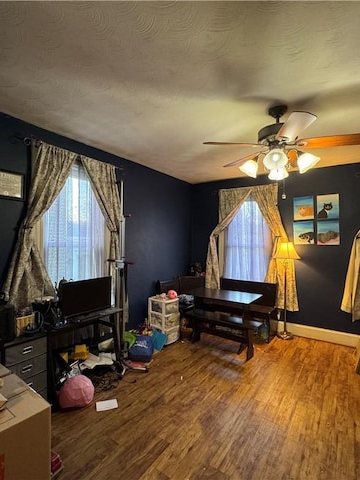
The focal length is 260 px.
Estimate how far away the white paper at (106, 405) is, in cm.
229.9
